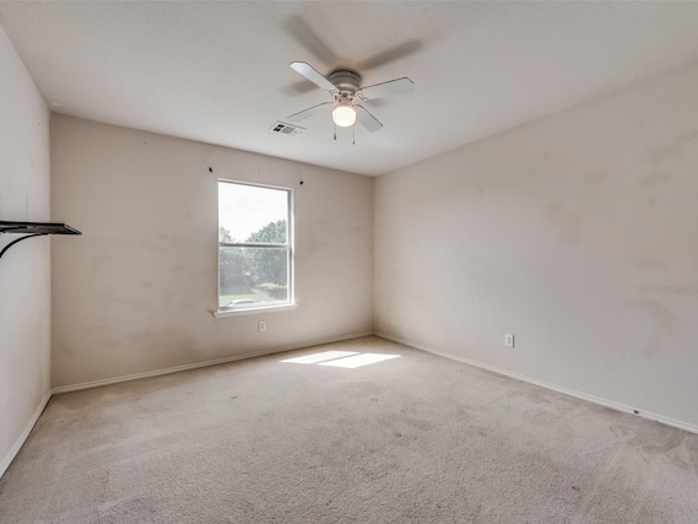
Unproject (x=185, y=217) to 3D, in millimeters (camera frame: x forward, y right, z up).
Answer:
(3561, -1709, 466)

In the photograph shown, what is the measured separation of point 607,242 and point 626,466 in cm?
156

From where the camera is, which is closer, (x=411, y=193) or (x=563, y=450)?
(x=563, y=450)

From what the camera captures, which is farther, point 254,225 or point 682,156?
point 254,225

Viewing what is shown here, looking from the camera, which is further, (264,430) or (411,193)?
(411,193)

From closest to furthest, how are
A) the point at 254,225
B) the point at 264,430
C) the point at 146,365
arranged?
1. the point at 264,430
2. the point at 146,365
3. the point at 254,225

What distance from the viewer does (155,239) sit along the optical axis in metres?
3.41

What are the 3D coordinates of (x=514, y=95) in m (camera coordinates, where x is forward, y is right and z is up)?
(2.51, 1.29, 1.30)

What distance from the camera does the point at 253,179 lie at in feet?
13.0

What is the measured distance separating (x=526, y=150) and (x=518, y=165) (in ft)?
0.48

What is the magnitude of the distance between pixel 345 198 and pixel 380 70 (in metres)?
2.52

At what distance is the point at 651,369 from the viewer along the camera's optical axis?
2274 mm

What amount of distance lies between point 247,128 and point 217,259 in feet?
4.75

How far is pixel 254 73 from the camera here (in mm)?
2295

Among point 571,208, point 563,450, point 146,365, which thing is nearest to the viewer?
point 563,450

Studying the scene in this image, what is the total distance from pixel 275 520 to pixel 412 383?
1813mm

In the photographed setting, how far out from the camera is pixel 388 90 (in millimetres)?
2023

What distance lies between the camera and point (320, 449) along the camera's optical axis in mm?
2038

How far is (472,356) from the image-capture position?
11.6 ft

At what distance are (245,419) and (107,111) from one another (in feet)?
9.13

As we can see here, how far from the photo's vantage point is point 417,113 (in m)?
2.85

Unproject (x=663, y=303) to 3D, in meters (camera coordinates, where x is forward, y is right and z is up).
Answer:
(2.22, 2.22, -0.29)

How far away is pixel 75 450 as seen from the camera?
2.10 m
